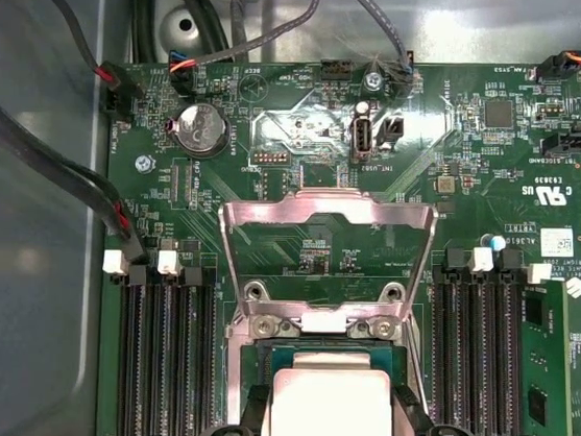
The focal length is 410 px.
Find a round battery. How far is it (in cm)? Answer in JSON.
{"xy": [199, 128], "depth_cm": 16.5}
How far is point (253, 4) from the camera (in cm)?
19.2
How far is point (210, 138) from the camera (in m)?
0.165
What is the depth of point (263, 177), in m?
0.170
